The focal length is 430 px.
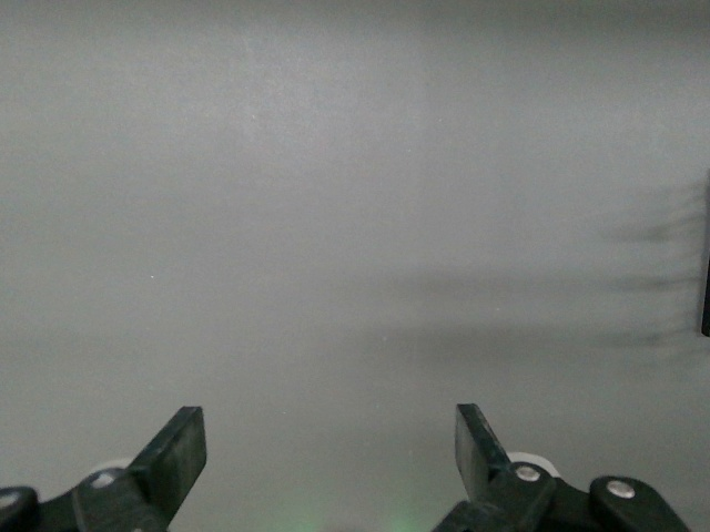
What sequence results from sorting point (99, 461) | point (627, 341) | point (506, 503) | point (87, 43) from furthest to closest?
point (99, 461) → point (627, 341) → point (87, 43) → point (506, 503)

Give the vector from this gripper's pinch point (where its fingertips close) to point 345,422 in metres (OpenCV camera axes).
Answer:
(-0.008, 0.157, 0.456)

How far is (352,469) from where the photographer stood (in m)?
0.637

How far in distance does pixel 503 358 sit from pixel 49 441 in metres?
0.676

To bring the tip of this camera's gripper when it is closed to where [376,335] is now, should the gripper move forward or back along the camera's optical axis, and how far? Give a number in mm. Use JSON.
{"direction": "forward", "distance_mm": 424}

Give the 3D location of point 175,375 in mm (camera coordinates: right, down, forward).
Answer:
(-259, 148, 608)

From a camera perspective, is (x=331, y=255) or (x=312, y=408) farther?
(x=312, y=408)

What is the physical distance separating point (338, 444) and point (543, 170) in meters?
0.471

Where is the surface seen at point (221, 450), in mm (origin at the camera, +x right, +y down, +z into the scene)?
(-203, 267, 634)

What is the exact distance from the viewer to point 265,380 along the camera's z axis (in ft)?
1.991

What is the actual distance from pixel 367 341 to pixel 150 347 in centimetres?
30.4

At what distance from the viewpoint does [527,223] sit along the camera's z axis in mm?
550

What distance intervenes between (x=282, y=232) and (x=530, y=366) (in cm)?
38.6

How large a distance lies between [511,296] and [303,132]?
34.4 cm

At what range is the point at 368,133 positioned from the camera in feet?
1.736

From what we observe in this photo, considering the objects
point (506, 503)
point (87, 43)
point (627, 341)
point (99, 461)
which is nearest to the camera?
point (506, 503)

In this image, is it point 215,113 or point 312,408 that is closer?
point 215,113

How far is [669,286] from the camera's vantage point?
0.565 meters

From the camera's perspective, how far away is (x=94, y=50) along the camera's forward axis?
1.685 feet

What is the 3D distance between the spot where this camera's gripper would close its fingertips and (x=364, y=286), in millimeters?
411

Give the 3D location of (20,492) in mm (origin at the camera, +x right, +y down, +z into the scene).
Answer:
(-79, 52, 100)

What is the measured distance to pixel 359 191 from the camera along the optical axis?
545mm

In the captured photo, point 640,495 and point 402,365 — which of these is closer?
point 640,495

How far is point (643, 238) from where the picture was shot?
21.72 inches

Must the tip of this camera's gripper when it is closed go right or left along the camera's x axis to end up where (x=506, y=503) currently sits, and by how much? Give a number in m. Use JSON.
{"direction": "right", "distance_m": 0.042}

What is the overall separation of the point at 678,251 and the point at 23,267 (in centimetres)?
86.9

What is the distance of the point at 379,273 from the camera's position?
0.568 m
